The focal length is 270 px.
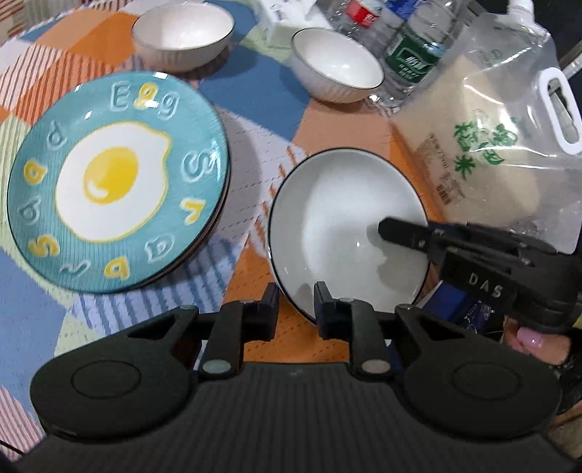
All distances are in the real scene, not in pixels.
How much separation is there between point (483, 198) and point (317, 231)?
7.88 inches

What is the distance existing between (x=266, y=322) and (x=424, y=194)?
0.29 metres

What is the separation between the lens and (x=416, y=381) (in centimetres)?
5.2

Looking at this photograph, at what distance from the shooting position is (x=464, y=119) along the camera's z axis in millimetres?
230

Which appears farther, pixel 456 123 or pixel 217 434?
pixel 456 123

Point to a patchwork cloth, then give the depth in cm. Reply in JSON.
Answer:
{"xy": [262, 84], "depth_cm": 31.1}

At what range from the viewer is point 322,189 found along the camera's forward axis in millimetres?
191

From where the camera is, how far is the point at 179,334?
0.07 m

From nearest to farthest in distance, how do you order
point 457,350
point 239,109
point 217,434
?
point 217,434, point 457,350, point 239,109

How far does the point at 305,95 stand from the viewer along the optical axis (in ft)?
1.06

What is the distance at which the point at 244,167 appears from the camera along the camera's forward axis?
0.856ft

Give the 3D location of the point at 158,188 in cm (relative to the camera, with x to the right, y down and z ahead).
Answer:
(-11.6, -3.2, 20.9)

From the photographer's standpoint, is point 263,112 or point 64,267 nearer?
point 64,267

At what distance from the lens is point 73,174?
0.18 m

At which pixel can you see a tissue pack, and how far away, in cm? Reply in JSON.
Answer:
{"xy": [287, 14], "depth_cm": 30.2}

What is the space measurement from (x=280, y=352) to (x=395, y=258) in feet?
0.40

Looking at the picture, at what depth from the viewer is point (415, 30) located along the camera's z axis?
0.25 metres

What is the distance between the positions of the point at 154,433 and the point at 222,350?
0.110 feet

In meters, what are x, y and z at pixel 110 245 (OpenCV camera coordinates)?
(-0.148, 0.016, 0.182)
